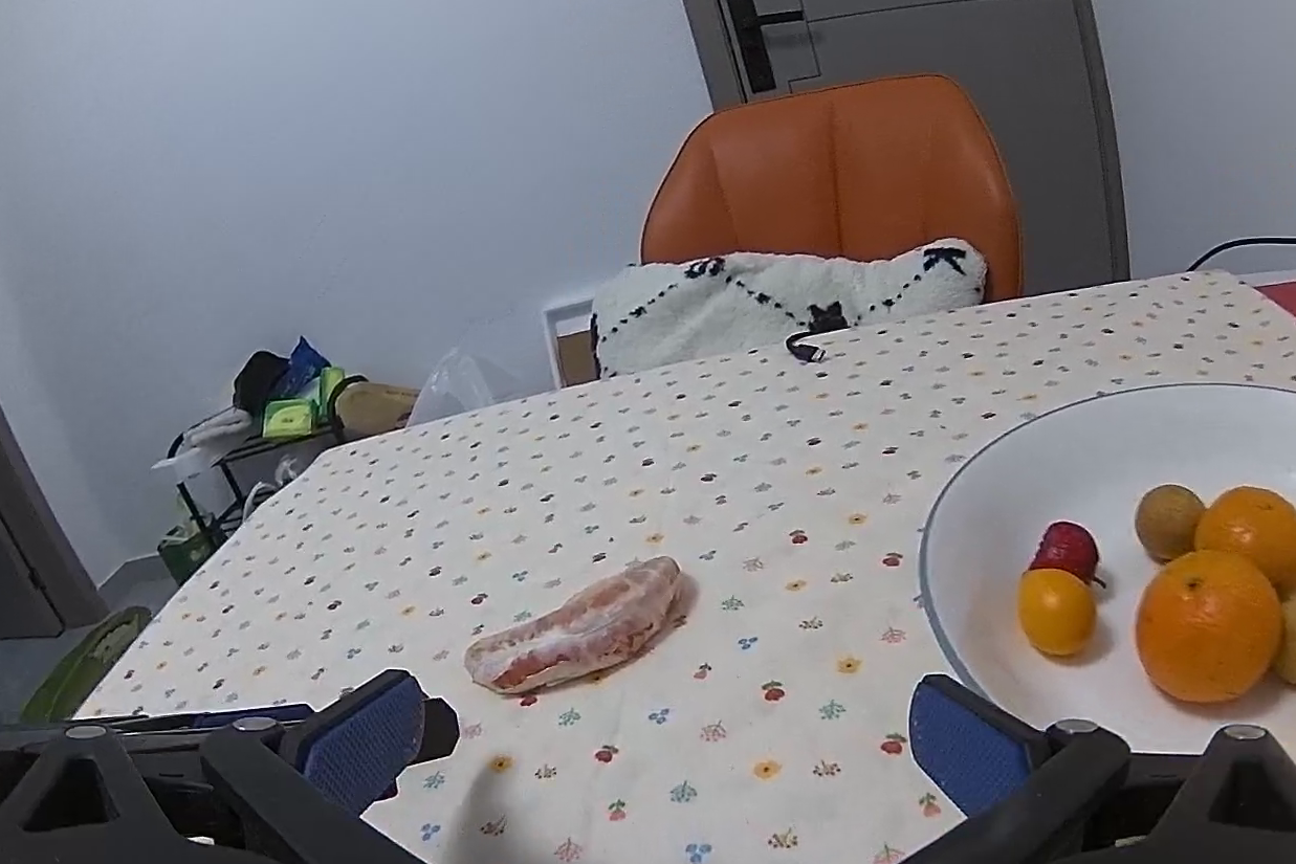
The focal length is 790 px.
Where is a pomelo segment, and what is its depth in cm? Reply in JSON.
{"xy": [580, 627], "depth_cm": 26.6}
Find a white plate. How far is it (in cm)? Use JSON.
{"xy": [1008, 470], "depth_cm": 25.1}
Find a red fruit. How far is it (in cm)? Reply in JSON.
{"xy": [1068, 549], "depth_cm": 21.6}
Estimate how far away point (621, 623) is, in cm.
26.8
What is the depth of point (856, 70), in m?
1.423
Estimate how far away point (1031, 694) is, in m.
0.189
